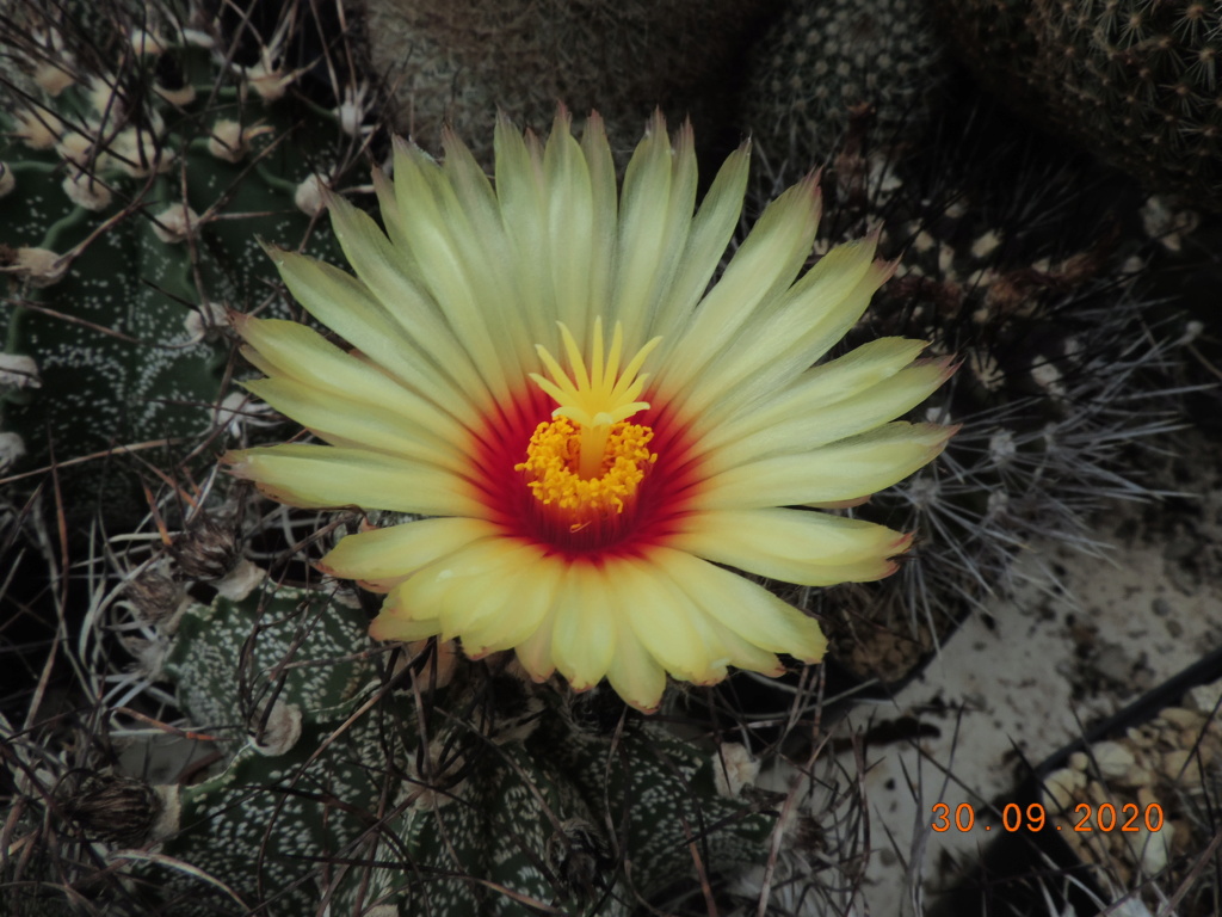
(1) Looking at the picture, what's the actual width of the yellow cactus flower?
[A] 7.4 centimeters
[B] 27.6 centimeters
[C] 14.2 centimeters
Solution: [A] 7.4 centimeters
